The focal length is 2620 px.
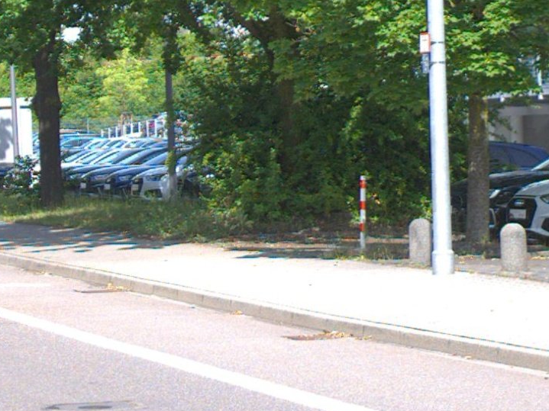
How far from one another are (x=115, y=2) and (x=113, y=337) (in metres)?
18.1

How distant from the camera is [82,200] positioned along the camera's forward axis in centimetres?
5067

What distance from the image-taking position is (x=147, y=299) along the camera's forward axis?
2757 centimetres

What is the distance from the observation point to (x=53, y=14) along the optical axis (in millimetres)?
38147

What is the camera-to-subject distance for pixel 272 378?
1795 cm

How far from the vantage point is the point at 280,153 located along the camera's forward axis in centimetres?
3812

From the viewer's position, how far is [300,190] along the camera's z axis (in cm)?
3759

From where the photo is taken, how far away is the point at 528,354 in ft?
60.4

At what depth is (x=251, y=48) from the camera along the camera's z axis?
3898cm

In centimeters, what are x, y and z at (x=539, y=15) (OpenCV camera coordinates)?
(281, -200, 2777)

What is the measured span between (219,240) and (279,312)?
11738 millimetres

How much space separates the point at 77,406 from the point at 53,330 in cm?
689

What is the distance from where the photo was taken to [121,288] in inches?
1172

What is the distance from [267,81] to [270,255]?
22.4 ft

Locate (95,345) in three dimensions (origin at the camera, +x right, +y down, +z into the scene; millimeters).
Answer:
(-1475, 1146, 21610)

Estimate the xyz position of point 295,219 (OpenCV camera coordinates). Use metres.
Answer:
(0.30, 0.21, 37.41)
